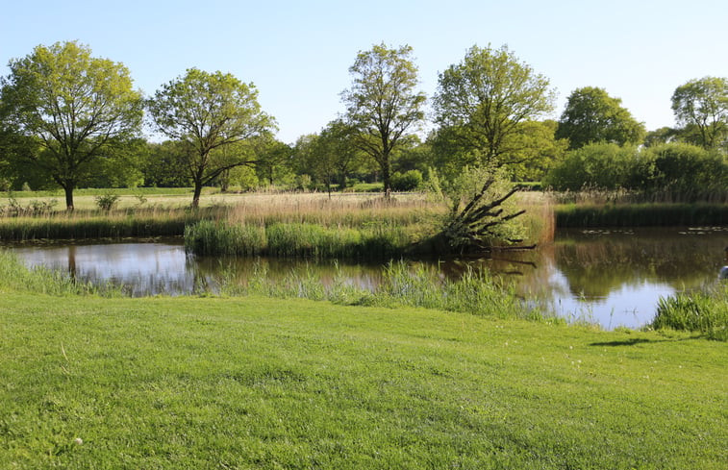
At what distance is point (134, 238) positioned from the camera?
89.2ft

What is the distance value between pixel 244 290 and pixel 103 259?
33.5 ft

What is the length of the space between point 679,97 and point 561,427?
62.8 metres

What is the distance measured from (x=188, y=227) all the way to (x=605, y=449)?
21297 mm

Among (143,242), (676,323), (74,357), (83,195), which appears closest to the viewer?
(74,357)

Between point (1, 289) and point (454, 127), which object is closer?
point (1, 289)

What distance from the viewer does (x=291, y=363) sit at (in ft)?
17.1

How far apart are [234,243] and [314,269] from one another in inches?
211

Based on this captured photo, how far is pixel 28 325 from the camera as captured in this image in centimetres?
659

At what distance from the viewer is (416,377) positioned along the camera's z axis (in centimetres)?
499

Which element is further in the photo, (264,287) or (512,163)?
(512,163)

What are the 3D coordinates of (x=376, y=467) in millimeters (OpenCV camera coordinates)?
(82, 1534, 3477)

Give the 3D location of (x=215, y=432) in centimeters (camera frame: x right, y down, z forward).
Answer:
(-109, 146, 389)

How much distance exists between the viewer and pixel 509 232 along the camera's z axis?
20.0 metres

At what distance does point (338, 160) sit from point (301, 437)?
3223 cm

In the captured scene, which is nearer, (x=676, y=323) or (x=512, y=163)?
(x=676, y=323)

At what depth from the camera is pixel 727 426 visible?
13.6 feet

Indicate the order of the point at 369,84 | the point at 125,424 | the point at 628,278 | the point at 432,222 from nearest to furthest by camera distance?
the point at 125,424 → the point at 628,278 → the point at 432,222 → the point at 369,84

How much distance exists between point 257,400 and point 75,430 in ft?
4.40

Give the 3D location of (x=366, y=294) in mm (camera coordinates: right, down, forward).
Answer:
(62, 1273, 11258)

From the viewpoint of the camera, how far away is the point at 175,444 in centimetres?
373

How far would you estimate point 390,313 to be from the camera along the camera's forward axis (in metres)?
9.13

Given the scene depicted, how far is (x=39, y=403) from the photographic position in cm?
429
